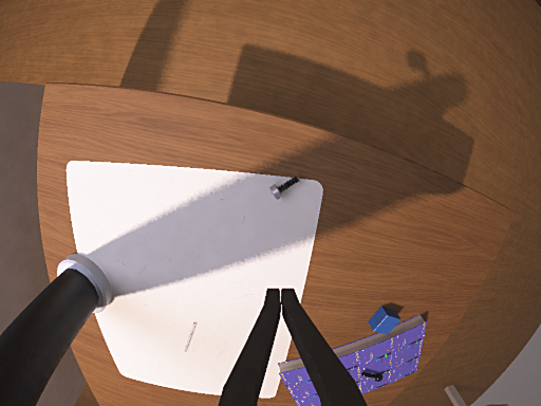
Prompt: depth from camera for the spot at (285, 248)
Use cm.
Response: 26.7 centimetres

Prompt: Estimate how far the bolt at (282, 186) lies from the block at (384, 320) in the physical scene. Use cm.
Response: 23.4 centimetres

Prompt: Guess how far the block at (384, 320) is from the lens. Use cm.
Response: 28.6 centimetres

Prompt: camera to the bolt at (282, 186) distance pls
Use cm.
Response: 23.6 centimetres

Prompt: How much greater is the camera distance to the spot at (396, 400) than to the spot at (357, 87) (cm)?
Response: 72.1 centimetres

